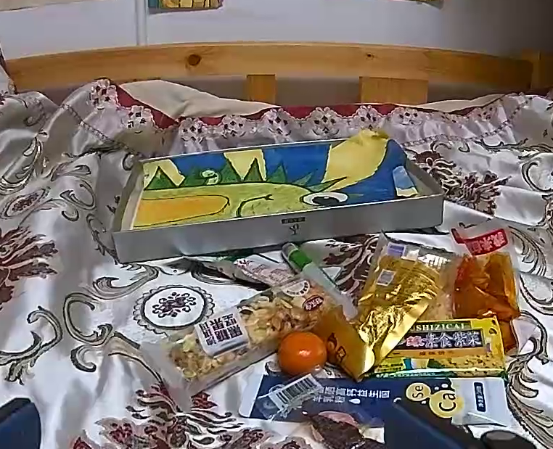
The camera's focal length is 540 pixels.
Point to a gold pouch, then give the depth in millimeters.
(397, 304), 383 mm

Find the red-orange pack. Give the pixel, then the depth in millimeters.
(483, 292), 393 mm

Camera-to-surface at (135, 391) range? Roughly is fine. Reply in plain English.
The picture puts the surface at (135, 391) at a depth of 315 mm.

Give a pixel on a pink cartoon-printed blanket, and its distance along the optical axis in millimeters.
I don't see the pink cartoon-printed blanket anywhere in the frame.

